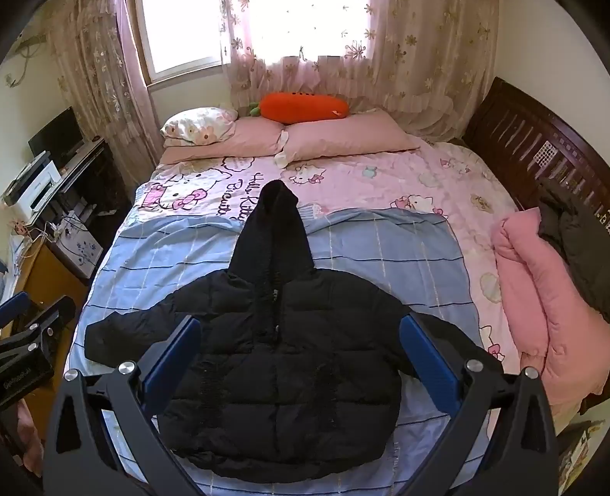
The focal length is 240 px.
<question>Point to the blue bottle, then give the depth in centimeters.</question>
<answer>No blue bottle visible.</answer>
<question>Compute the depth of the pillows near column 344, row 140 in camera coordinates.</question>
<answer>102.8 centimeters.</answer>
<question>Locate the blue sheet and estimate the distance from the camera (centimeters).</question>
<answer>column 382, row 248, 72.3 centimeters</answer>
